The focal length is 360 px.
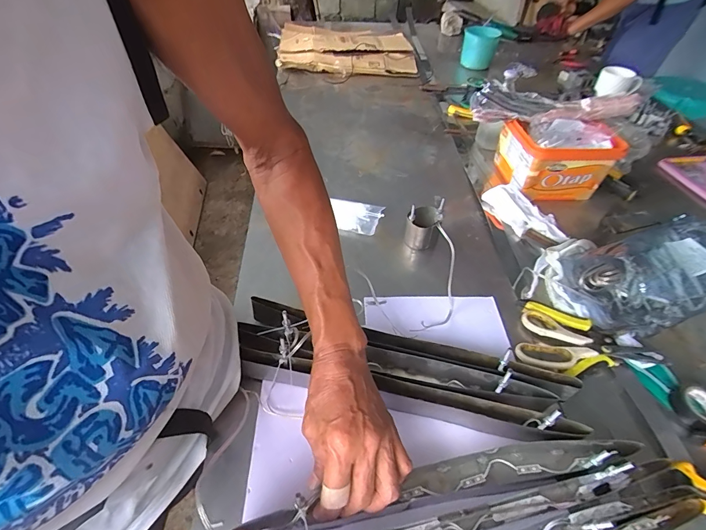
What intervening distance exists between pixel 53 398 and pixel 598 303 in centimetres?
64.2

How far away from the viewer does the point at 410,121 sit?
1.042 meters

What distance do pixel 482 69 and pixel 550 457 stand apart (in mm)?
1450

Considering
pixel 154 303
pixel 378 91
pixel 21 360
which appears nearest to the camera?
pixel 21 360

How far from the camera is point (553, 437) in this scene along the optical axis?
1.289 ft

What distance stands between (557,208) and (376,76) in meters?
0.829

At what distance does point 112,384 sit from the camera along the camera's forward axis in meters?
0.242

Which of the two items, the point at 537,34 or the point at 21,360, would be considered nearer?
the point at 21,360

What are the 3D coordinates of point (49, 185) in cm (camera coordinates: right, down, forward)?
(-16.5, -4.3, 19.7)

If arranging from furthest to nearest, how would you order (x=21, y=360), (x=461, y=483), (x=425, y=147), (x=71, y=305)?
(x=425, y=147) > (x=461, y=483) > (x=71, y=305) > (x=21, y=360)

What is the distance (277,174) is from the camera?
377 mm

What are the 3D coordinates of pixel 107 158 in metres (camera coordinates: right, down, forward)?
(-0.147, -0.064, 0.217)

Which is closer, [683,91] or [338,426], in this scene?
[338,426]

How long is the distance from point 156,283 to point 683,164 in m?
1.103

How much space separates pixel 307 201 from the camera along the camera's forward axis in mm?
376

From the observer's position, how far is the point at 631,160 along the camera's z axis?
78.1 centimetres

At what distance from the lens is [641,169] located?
2.689ft

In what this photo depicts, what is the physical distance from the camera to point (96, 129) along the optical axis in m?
0.205

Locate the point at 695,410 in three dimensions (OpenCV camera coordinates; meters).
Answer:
(0.412, 0.175, 0.436)

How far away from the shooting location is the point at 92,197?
22.4cm

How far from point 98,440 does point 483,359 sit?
0.386m

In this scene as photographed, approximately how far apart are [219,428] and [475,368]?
0.317m

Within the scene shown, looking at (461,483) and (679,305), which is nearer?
(461,483)
